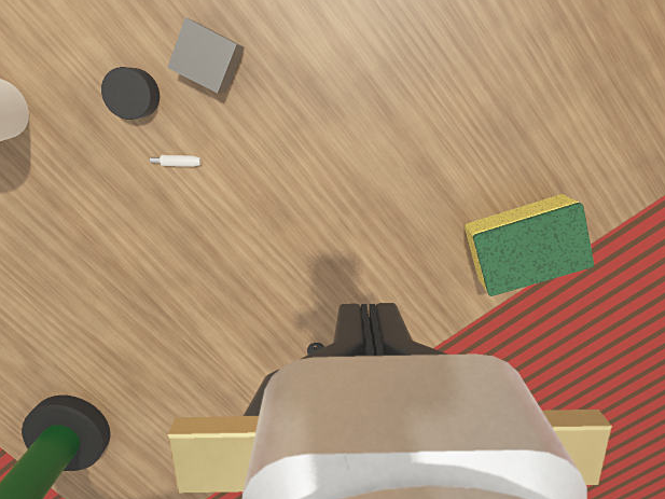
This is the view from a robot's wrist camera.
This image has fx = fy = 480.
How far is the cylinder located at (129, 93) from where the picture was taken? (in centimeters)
Close to 40.4 centimeters.
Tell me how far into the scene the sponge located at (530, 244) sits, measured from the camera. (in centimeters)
41.4 centimeters from the camera.
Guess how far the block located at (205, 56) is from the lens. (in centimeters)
That's 38.5 centimeters.
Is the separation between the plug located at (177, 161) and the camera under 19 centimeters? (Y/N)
N
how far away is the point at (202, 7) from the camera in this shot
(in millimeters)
That's 400 millimeters.
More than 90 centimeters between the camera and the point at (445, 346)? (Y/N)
Y
